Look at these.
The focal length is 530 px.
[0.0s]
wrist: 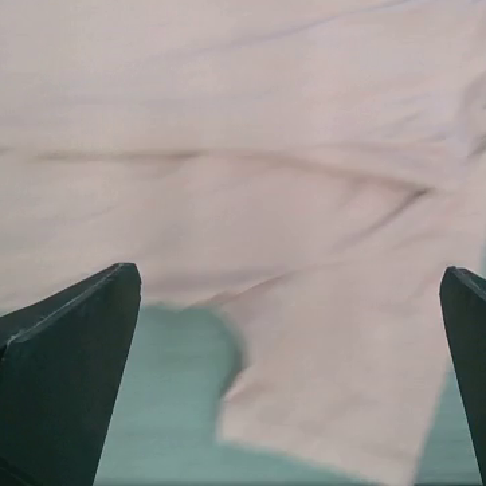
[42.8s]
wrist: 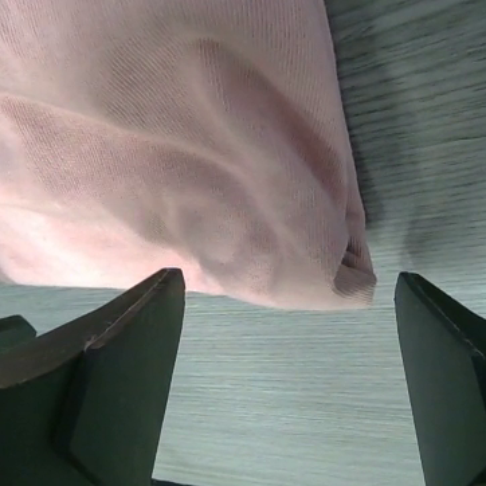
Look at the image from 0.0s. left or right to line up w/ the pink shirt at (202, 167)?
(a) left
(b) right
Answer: a
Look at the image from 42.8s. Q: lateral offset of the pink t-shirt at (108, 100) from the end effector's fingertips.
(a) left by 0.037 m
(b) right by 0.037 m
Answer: a
